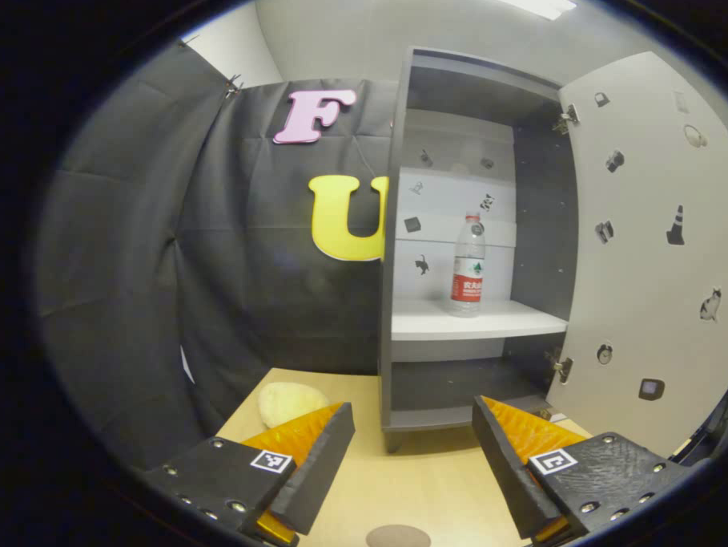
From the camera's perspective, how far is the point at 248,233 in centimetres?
79.6

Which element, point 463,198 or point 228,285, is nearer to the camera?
point 463,198

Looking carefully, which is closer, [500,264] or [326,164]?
[500,264]

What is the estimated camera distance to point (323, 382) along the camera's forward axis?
2.575ft

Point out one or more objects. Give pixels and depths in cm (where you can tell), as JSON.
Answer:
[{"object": "shelf", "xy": [463, 321], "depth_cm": 45.7}, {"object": "cabinet door", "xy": [654, 249]}, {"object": "table", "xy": [416, 482]}]

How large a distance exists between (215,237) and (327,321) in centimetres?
51.7

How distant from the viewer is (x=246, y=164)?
79.0 cm

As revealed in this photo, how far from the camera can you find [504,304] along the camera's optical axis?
0.587 meters

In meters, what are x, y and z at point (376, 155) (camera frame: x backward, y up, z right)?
(-0.807, 0.466, 0.024)

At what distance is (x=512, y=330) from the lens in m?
0.386

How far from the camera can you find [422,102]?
0.550 m

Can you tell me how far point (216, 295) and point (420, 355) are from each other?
72.0cm

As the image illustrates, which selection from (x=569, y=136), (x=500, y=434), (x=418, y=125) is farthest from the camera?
(x=418, y=125)

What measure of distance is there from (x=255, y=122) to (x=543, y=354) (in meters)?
1.286

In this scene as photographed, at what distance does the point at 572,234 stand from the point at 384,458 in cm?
68.4

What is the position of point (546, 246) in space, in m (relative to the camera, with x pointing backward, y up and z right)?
(-0.480, 0.075, 0.417)

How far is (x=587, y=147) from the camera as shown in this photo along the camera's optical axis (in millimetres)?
292

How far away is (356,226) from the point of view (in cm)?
80.1
